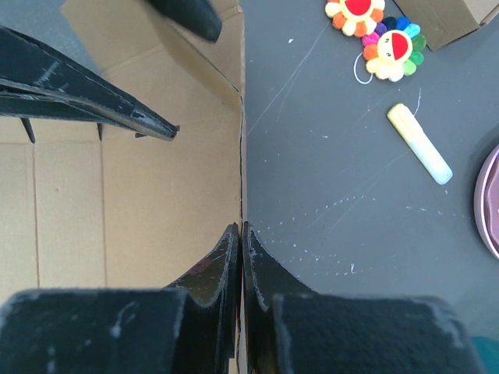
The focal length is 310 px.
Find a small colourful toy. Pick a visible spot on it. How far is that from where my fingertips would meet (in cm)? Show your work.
Where the fingertips would meet: pixel (241, 231), depth: about 14.9 cm
Small colourful toy: pixel (392, 54), depth: about 34.6 cm
Forward = object depth - fingertip depth = 34.6 - 14.9 = 19.7 cm
Right of the fingertips: about 16.7 cm
Down from the fingertips: about -17.5 cm
Straight-line distance = sqrt(forward^2 + right^2 + down^2) = sqrt(19.7^2 + 16.7^2 + (-17.5)^2) = 31.2 cm
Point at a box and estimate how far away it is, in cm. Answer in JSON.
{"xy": [444, 19], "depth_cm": 34.0}
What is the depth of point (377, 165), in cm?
37.0
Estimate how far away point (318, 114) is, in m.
0.349
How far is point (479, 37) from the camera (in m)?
0.398
